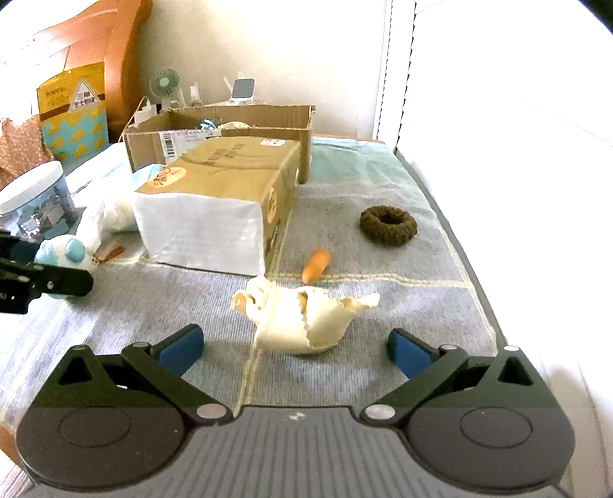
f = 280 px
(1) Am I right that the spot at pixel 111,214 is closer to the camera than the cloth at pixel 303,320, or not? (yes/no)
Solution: no
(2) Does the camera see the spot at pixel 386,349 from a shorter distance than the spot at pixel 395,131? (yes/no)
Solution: yes
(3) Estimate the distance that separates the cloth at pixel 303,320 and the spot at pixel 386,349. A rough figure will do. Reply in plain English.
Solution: Roughly 5 centimetres in a straight line.
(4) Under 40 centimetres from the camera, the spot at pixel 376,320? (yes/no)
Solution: yes
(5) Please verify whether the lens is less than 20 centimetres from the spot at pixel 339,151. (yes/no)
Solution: no
